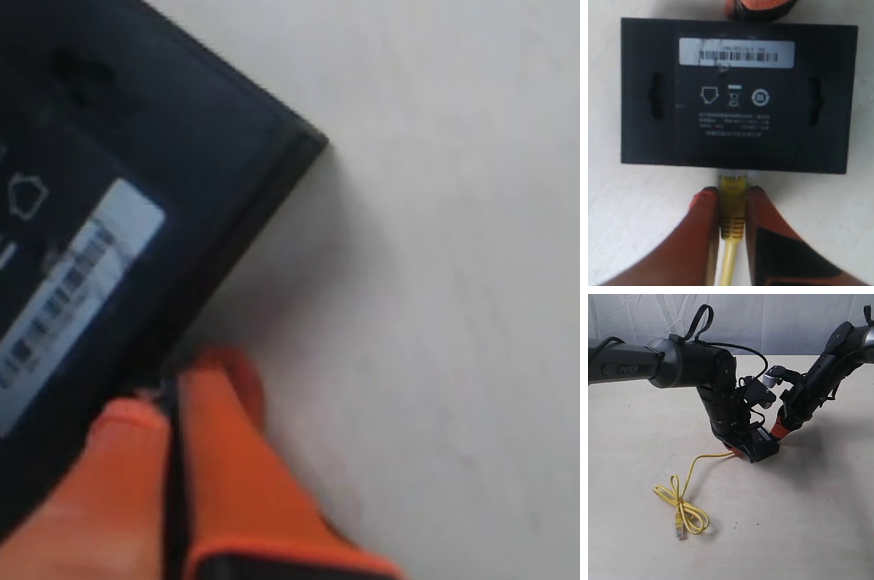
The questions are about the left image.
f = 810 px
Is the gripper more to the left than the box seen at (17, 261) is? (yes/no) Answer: No.
